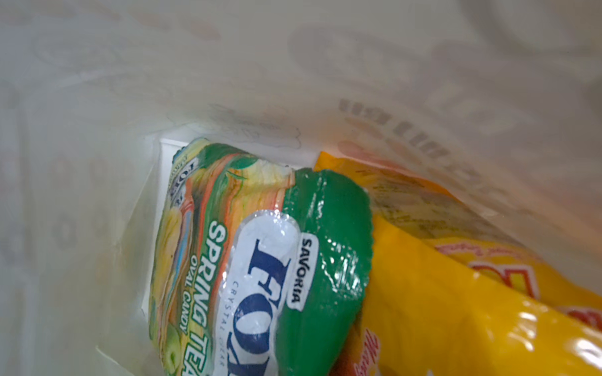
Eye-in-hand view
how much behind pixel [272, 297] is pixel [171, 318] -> Approx. 4.5 cm
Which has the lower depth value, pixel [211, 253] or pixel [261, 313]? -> Pixel [261, 313]
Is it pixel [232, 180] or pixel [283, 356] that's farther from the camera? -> Pixel [232, 180]
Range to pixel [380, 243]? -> Approx. 10.4 cm
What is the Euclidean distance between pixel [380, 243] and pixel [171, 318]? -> Approx. 11.1 cm
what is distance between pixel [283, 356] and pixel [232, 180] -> Approx. 6.8 cm
